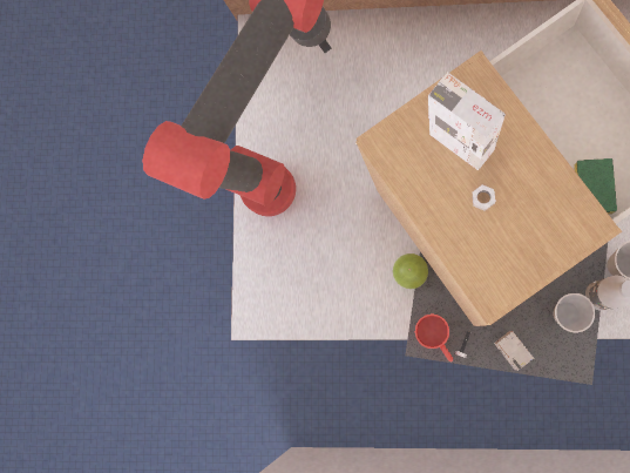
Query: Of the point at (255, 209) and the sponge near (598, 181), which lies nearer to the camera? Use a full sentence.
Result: In the depth comparison of the point at (255, 209) and the sponge near (598, 181), the closer one is the sponge near (598, 181).
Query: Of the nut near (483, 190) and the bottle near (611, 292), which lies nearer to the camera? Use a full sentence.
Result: In the depth comparison of the nut near (483, 190) and the bottle near (611, 292), the closer one is the nut.
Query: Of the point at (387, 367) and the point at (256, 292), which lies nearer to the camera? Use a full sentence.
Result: In the depth comparison of the point at (387, 367) and the point at (256, 292), the closer one is the point at (256, 292).
